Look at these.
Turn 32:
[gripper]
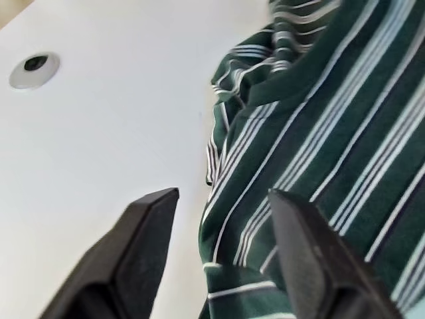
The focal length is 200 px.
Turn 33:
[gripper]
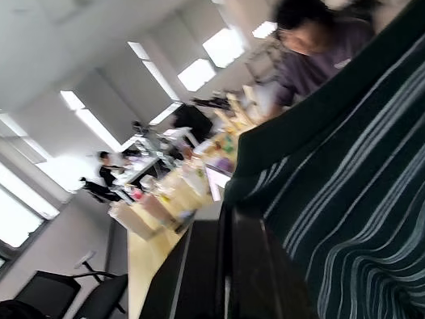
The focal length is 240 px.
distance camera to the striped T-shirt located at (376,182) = 0.108 m
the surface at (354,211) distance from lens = 0.111 m
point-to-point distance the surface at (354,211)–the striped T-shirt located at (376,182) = 0.017 m
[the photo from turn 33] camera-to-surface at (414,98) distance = 0.099 m
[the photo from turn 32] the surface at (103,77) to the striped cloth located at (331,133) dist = 0.225 m
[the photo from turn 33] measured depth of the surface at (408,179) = 0.110 m
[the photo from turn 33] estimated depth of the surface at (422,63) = 0.095 m
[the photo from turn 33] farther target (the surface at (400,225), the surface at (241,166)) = The surface at (400,225)
